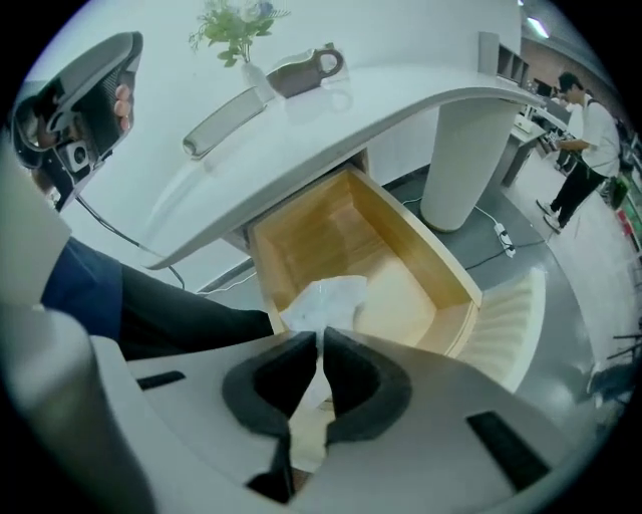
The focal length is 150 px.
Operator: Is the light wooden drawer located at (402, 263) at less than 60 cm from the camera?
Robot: yes
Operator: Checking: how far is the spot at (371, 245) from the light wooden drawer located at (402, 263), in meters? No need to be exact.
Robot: Looks like 0.06 m.
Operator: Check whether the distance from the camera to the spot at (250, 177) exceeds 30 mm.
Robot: yes
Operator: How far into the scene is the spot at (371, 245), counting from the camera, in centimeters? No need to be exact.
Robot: The spot at (371, 245) sits about 27 cm away.
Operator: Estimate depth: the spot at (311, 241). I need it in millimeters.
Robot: Around 305 mm.
